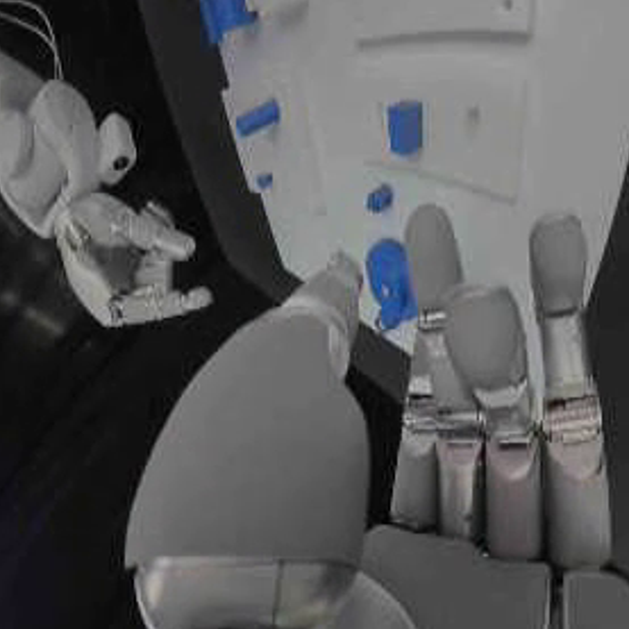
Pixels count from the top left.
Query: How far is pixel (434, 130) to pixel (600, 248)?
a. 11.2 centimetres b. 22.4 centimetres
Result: a
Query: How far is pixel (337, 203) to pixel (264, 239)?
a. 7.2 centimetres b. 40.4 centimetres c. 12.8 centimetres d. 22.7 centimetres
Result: d
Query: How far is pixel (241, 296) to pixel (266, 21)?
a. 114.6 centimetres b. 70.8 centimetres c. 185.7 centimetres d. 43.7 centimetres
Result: a
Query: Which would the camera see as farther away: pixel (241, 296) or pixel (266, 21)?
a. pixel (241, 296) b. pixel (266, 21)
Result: a
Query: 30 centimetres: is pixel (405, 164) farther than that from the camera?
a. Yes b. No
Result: b
